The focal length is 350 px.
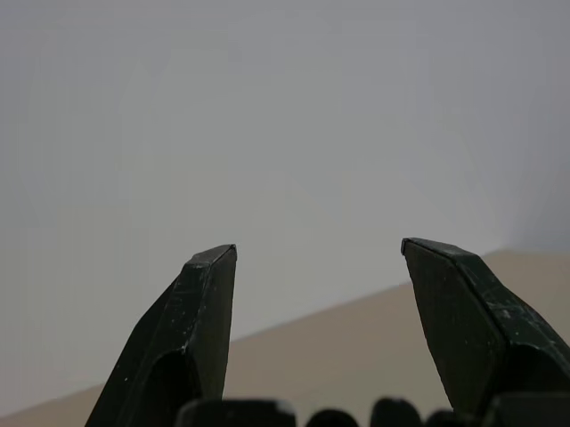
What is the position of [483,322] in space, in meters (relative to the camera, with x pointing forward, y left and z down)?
(0.064, -0.037, 0.020)

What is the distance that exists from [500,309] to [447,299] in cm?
1.4

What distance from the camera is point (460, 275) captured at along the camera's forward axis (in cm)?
7.2

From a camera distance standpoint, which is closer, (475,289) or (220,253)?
(475,289)

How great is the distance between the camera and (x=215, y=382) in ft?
0.234

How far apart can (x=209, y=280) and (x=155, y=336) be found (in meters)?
0.015

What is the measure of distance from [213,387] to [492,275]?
0.061 meters

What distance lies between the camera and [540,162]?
0.831 metres

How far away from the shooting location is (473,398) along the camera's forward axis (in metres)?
0.068

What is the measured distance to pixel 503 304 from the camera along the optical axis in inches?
2.55

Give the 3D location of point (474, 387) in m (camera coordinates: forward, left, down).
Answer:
(0.068, -0.037, 0.034)

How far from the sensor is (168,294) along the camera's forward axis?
2.75 inches

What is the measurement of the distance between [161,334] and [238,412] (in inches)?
0.77

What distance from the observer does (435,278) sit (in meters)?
0.084

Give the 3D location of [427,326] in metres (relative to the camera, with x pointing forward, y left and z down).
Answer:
(0.089, -0.036, 0.028)

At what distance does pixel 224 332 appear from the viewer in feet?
0.272

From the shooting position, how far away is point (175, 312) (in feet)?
0.214
